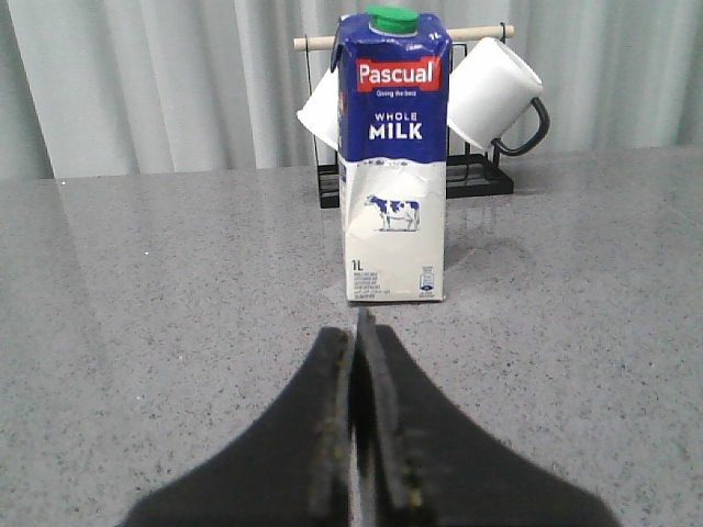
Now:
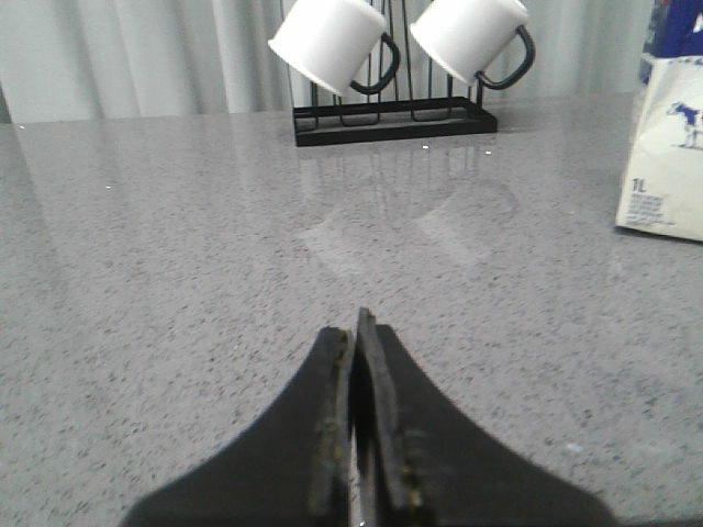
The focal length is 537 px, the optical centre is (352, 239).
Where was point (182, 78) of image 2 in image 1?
[213, 135]
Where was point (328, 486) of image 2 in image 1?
on the gripper
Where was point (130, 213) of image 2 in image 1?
[166, 281]
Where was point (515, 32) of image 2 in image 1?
[530, 103]
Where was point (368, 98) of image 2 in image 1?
hidden
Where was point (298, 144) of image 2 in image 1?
[322, 205]
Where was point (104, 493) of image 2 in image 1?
out of view
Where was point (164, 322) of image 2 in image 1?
[201, 403]
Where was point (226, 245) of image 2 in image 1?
[256, 318]
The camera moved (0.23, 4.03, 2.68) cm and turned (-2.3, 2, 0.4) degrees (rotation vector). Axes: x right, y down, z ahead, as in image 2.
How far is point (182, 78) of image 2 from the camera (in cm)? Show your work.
Match in image 1: (213, 135)
Lens distortion: small
With the camera's turn undone = (213, 135) rotated by (2.3, -2, -0.4) degrees = (191, 112)
Shift in y = 112 - 78 = 34 px
Pixels from centre = 112 - 239 = -127 px
Depth = (focal length * move down - pixels from centre * move ahead) / shift = (537 * 4.03 - (-127) * 2.68) / 34 = (2164.11 - (-340.36)) / 34 = 2504.47 / 34 = 73.7 cm
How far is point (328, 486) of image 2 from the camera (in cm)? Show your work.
Match in image 1: it moves with the camera, so can't triangulate
Estimated depth ≈ 6.3 cm
